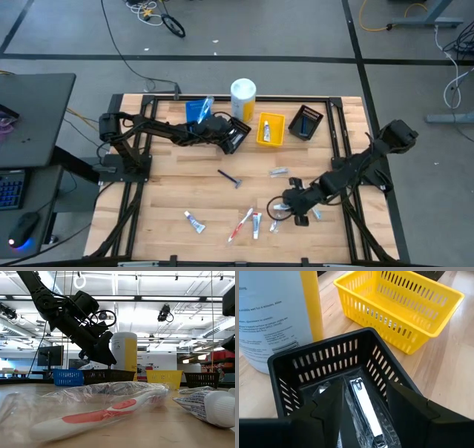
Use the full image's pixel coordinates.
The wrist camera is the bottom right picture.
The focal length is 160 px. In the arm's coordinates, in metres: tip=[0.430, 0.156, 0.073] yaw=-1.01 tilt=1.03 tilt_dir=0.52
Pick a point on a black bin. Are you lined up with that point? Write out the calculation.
Black bin: pixel (340, 367)
Where the gripper would land, going straight down: (357, 421)
Error right in the image ≈ -0.020 m
Error up in the image ≈ 0.064 m
Image right, in the arm's axes = (cos(yaw), sin(yaw)) = (cos(-1.01), sin(-1.01)) = (0.532, -0.847)
Image up, in the arm's axes = (-sin(yaw), cos(yaw)) = (0.847, 0.532)
Move = error right × image right + error up × image up = -0.020 × (0.532, -0.847) + 0.064 × (0.847, 0.532) = (0.044, 0.051) m
New position = tip + move = (0.430, 0.156) + (0.044, 0.051) = (0.474, 0.207) m
Distance to move = √(0.044² + 0.051²) = 0.067 m
Lined up (within 0.02 m)? 0.067 ≥ 0.02, so no
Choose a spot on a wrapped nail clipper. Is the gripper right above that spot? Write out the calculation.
Wrapped nail clipper: pixel (366, 413)
Where the gripper would land, going straight down: (357, 421)
Error right in the image ≈ 0.009 m
Error up in the image ≈ 0.007 m
Image right, in the arm's axes = (cos(yaw), sin(yaw)) = (cos(-1.01), sin(-1.01)) = (0.532, -0.847)
Image up, in the arm's axes = (-sin(yaw), cos(yaw)) = (0.847, 0.532)
Move = error right × image right + error up × image up = 0.009 × (0.532, -0.847) + 0.007 × (0.847, 0.532) = (0.011, -0.004) m
New position = tip + move = (0.430, 0.156) + (0.011, -0.004) = (0.441, 0.152) m
Distance to move = √(0.011² + (-0.004)²) = 0.012 m
Lined up (within 0.02 m)? 0.012 < 0.02, so yes
